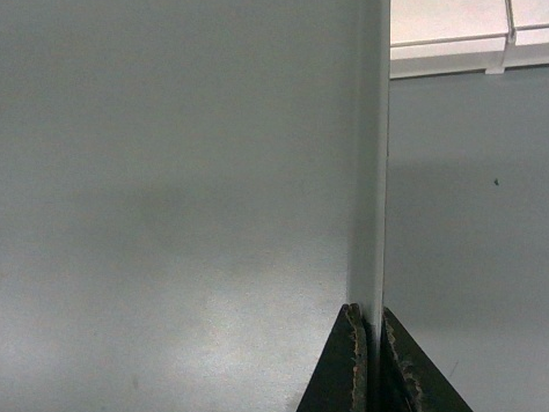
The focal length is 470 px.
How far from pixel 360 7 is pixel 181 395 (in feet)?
0.36

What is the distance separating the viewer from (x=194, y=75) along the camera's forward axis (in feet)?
0.45

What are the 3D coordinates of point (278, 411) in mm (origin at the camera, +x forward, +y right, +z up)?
(104, 1, -47)

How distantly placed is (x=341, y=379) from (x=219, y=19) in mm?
110

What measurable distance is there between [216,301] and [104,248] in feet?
0.12

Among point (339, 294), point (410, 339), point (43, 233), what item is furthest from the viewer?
point (43, 233)

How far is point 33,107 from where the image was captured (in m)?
0.15

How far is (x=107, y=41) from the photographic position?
0.492ft

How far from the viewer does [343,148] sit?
11.8cm

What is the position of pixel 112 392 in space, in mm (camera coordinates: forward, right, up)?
(117, -40, -46)

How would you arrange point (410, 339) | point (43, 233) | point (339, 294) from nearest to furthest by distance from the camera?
point (410, 339) < point (339, 294) < point (43, 233)

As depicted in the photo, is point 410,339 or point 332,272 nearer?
point 410,339

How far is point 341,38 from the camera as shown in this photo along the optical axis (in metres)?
0.12

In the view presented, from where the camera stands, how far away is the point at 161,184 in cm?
13.1

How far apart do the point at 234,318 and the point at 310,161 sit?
44 millimetres

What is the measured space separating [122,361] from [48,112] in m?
0.08

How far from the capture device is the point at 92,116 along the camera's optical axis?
0.476ft

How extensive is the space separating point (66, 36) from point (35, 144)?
0.04 meters

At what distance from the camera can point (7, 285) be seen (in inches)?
5.43

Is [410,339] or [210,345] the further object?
[210,345]

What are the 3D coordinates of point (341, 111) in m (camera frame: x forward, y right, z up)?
(0.120, 0.017, 0.025)

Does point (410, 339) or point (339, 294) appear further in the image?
point (339, 294)

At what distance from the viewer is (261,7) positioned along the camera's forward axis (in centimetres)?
13.7
